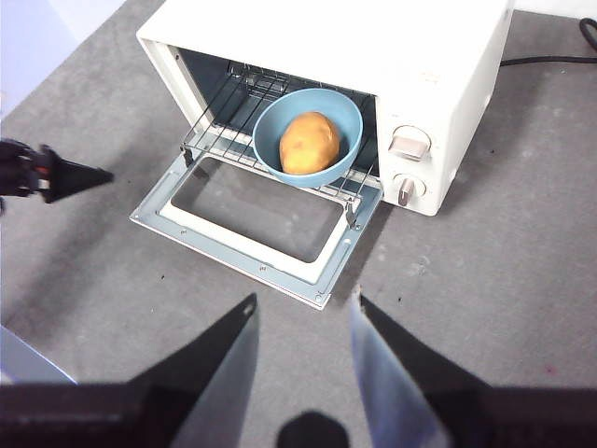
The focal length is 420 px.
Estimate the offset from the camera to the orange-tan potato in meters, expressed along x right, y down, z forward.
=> (0.005, -0.086, 0.454)
